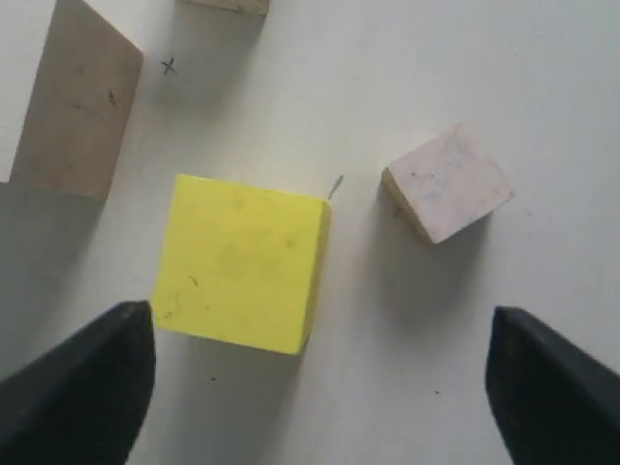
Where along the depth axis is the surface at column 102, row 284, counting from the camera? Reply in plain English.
Somewhere near 275 millimeters.
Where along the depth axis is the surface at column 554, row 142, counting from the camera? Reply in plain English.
Somewhere near 259 millimeters.
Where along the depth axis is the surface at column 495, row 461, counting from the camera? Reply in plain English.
Somewhere near 257 millimeters.
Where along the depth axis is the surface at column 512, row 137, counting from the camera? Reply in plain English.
Somewhere near 261 millimeters.
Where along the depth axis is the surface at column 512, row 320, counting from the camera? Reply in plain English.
Somewhere near 109 millimeters.
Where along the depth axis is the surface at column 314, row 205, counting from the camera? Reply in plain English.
Somewhere near 208 millimeters.
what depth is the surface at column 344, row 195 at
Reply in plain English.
267 millimeters from the camera.
